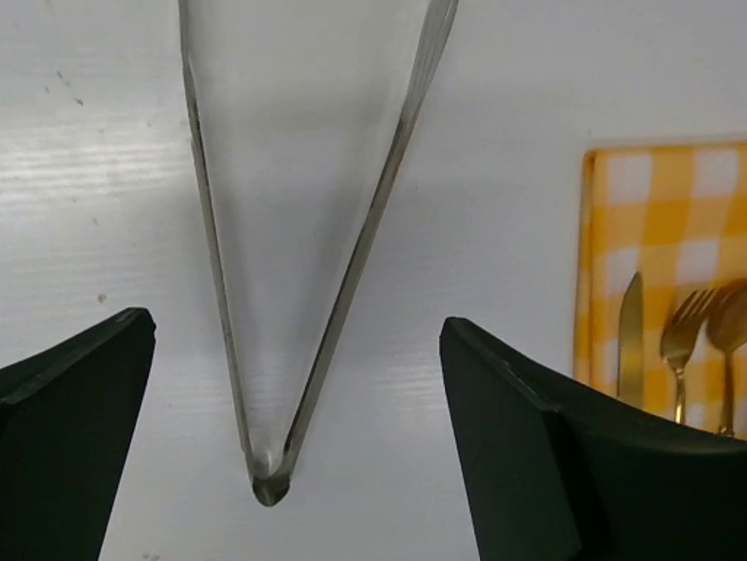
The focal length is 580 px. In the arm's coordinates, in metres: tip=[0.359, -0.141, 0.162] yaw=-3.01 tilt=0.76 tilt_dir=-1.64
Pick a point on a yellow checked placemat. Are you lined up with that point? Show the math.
Yellow checked placemat: pixel (684, 215)
Where the gripper would land if lowered straight down: (252, 254)
Gap right in the image: about 0.238 m
Gap up in the image: about 0.021 m
Image right, in the arm's axes = (cos(yaw), sin(yaw)) = (cos(-3.01), sin(-3.01)) = (-0.991, -0.131)
Image up, in the arm's axes = (-sin(yaw), cos(yaw)) = (0.131, -0.991)
Move = gap right * image right + gap up * image up = 0.238 * (-0.991, -0.131) + 0.021 * (0.131, -0.991) = (-0.233, -0.052) m
Goal = tip + move = (0.359, -0.141) + (-0.233, -0.052) = (0.126, -0.193) m
Distance to move = sqrt((-0.233)^2 + (-0.052)^2) = 0.239 m
Lined up (within 0.02 m)? 0.239 >= 0.02, so no
